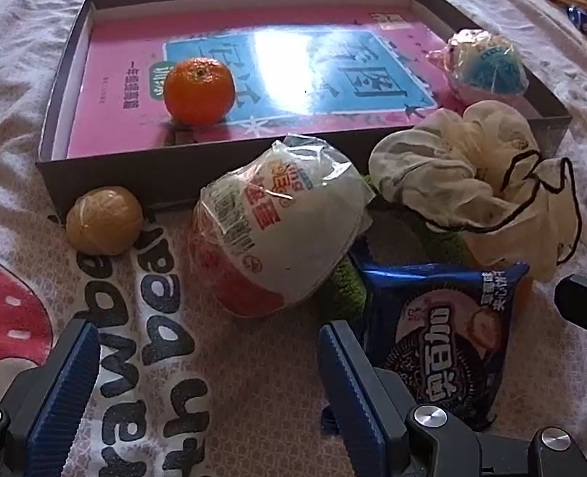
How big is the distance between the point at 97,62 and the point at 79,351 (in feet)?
0.824

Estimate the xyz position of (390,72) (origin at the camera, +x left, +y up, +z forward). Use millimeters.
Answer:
(-71, 115, 297)

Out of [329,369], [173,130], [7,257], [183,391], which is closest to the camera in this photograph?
[329,369]

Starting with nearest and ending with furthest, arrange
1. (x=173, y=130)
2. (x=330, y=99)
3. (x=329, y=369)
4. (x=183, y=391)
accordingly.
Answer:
1. (x=329, y=369)
2. (x=183, y=391)
3. (x=173, y=130)
4. (x=330, y=99)

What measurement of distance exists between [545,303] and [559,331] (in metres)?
0.016

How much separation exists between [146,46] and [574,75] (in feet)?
1.313

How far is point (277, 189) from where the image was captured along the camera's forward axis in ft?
0.448

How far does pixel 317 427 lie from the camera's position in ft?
0.498

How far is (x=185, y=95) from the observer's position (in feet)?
0.709

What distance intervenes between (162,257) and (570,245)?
177mm

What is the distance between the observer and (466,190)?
0.504ft

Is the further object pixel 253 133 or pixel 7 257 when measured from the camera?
pixel 253 133

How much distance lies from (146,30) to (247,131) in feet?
0.512

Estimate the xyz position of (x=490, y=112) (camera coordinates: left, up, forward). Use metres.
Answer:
(-0.088, 0.052, 0.177)

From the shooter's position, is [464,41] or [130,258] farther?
[464,41]

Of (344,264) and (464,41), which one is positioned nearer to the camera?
(344,264)

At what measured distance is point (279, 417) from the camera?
0.152 metres

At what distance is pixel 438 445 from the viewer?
0.074 m

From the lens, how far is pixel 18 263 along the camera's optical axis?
161 millimetres

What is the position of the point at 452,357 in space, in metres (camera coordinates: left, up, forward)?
(-0.055, -0.040, 0.143)

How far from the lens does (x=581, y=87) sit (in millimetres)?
352

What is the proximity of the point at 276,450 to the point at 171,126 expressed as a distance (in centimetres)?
17.5

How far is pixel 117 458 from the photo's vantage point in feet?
0.426
